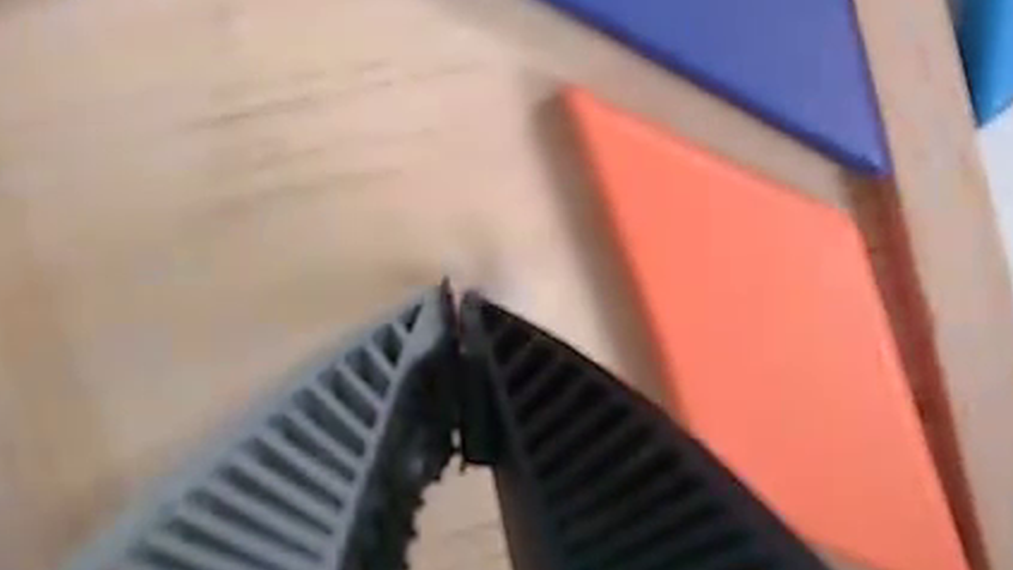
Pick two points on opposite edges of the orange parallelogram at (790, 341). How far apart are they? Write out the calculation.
Actual size ≈ 2.5 cm
Edges: (670, 387), (886, 306)
Apparent size = √((886 − 670)² + (387 − 306)²) = 231 px
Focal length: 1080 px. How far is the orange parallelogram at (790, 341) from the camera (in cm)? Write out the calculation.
Distance = focal length × actual size ÷ apparent size = 1080 × 2.5 ÷ 231 = 11.7 cm
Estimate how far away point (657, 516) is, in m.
0.09
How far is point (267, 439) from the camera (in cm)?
9.8
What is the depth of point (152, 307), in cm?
12.3
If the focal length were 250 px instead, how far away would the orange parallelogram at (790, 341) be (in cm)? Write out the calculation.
Distance = focal length × actual size ÷ apparent size = 250 × 2.5 ÷ 231 = 2.7 cm
